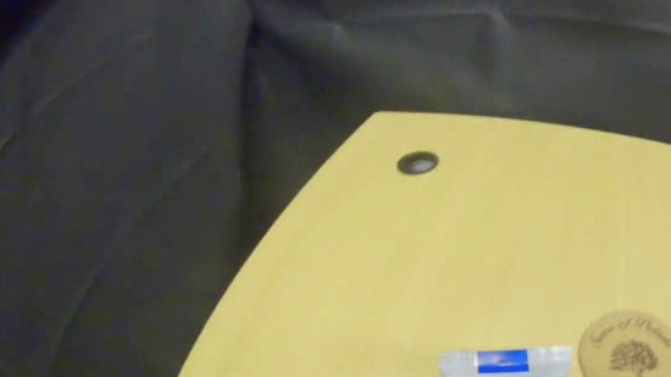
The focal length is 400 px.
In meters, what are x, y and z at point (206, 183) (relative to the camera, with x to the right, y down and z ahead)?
(-0.319, -0.031, 0.923)

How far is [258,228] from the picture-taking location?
108.0 centimetres

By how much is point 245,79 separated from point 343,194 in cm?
52.1

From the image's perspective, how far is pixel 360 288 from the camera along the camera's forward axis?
1.347 ft

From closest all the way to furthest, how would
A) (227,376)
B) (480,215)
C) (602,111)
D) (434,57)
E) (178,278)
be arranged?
(227,376), (480,215), (602,111), (434,57), (178,278)

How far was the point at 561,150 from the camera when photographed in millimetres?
505

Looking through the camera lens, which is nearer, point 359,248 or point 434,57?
point 359,248

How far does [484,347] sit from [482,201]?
8.77 inches

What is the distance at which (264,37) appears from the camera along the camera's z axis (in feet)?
2.655

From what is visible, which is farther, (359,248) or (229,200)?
(229,200)

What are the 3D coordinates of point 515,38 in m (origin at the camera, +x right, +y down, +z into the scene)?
(0.254, -0.296, 0.558)

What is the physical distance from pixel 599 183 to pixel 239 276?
49.5 cm

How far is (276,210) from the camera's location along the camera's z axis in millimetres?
1097

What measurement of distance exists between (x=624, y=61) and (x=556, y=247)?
1.254ft

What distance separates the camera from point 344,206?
0.542 metres

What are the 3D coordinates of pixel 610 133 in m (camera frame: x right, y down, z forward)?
(0.425, -0.128, 0.519)

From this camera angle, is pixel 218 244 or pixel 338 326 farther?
pixel 218 244

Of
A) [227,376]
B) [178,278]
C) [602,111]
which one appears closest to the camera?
[227,376]

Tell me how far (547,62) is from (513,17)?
10.6cm

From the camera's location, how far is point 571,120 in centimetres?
56.4

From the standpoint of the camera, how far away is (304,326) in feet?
1.299

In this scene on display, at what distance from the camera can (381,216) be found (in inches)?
19.61

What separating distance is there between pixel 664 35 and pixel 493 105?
0.322 meters
